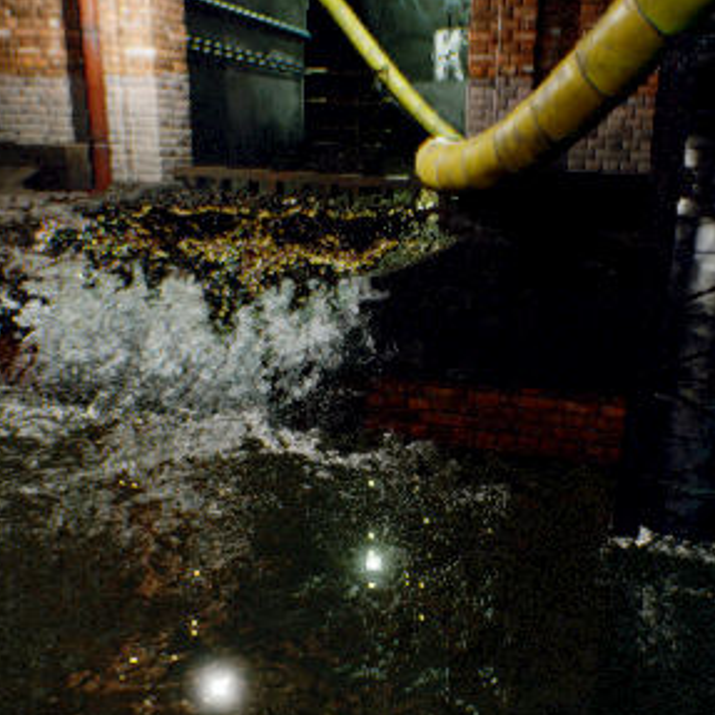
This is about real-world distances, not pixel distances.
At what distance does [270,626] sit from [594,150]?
5.10m

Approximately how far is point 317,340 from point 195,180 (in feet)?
12.0

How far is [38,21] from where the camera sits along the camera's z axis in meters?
8.61

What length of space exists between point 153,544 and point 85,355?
176cm

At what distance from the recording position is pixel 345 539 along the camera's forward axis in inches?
247

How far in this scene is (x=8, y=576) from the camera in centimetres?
754

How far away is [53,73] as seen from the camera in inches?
343

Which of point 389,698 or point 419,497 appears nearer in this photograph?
point 419,497

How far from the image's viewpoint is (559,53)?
6967 mm

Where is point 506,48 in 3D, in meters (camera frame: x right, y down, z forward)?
(1.34, -2.70, 7.02)

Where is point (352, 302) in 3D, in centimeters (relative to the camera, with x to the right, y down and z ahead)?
(-1, -37, 568)

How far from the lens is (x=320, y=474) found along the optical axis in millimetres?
6214

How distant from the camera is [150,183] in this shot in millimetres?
8576

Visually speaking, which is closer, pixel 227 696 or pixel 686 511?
pixel 686 511

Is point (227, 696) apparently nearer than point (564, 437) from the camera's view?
No

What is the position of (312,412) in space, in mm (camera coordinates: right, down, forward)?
(-309, 428, 6103)

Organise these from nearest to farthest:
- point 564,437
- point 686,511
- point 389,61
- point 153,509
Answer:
point 686,511, point 564,437, point 153,509, point 389,61

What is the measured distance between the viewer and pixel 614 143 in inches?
275

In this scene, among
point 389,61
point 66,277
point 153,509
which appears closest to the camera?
point 66,277

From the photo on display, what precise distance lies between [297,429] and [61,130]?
4.74 metres

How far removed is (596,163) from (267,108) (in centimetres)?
657

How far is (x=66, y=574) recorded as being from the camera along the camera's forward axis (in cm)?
731

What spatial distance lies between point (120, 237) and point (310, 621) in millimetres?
3807
